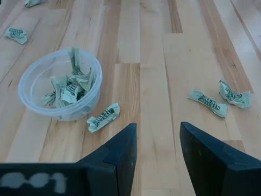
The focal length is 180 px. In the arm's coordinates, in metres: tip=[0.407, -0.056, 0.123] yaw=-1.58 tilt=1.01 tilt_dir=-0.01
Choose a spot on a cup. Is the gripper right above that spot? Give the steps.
Cup: at (35, 89)
Spot straight below the gripper: (154, 180)
Gap right in the image ≈ -0.161 m
Gap up in the image ≈ 0.109 m
Image right, in the arm's axes = (cos(yaw), sin(yaw)) = (cos(-1.58), sin(-1.58)) = (-0.009, -1.000)
Image up, in the arm's axes = (-sin(yaw), cos(yaw)) = (1.000, -0.009)
Move = gap right × image right + gap up × image up = -0.161 × (-0.009, -1.000) + 0.109 × (1.000, -0.009) = (0.110, 0.160) m
Target = tip + move = (0.407, -0.056) + (0.110, 0.160) = (0.517, 0.104) m
Distance to move = √(0.110² + 0.160²) = 0.194 m
Lined up (within 0.02 m)? 0.194 ≥ 0.02, so no
